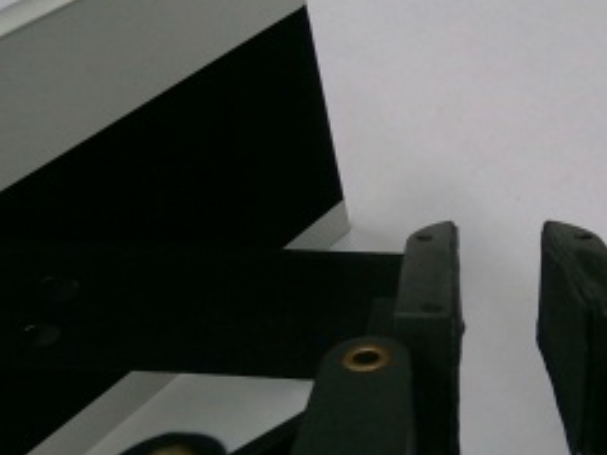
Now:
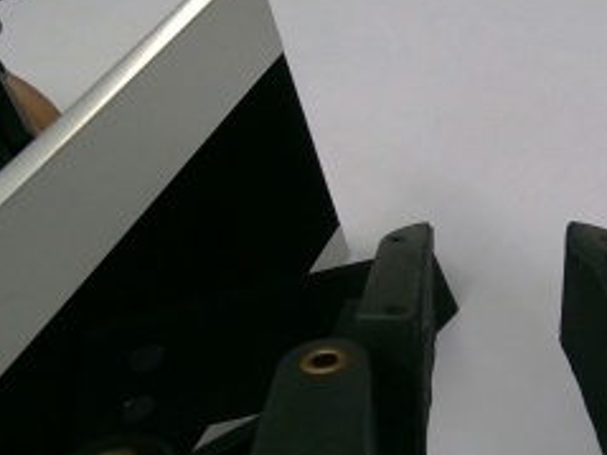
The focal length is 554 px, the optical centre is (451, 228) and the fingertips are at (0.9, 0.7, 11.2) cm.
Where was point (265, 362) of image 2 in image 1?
[231, 328]
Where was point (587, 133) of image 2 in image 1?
[592, 142]
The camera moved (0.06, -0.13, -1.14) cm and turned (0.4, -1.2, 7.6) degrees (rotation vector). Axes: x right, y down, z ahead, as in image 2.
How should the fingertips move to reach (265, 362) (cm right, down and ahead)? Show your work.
Same point in image 1: (231, 328)
Lens distortion: small
With the camera's turn undone = (231, 328) rotated by (-0.4, 1.2, -7.6) degrees = (259, 358)
Shift in x = 259 - 265 = -6 px, too small to triangulate
Depth: about 17.5 cm
Right of the camera = (x - centre x) * depth / focal length = (265 - 451) * 17.5 / 554 = -5.9 cm
Down from the camera = (y - centre y) * depth / focal length = (362 - 228) * 17.5 / 554 = 4.2 cm
Offset = (right, down, depth) - fingertips = (-5.9, 4.2, 17.5) - (0.9, 0.7, 11.2) = (-6.8, 3.5, 6.3) cm
Is that point where the fingertips would close? no
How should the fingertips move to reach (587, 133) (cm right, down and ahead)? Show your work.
Same point in image 1: (592, 142)
Lens distortion: small
With the camera's turn undone = (592, 142) rotated by (-0.4, 1.2, -7.6) degrees = (592, 127)
Shift in y = 127 - 133 = -6 px, too small to triangulate
Depth: about 29.4 cm
Right of the camera = (x - centre x) * depth / focal length = (587 - 451) * 29.4 / 554 = 7.2 cm
Down from the camera = (y - centre y) * depth / focal length = (133 - 228) * 29.4 / 554 = -5.0 cm
Offset = (right, down, depth) - fingertips = (7.2, -5.0, 29.4) - (0.9, 0.7, 11.2) = (6.3, -5.7, 18.2) cm
Is that point where the fingertips would close? no
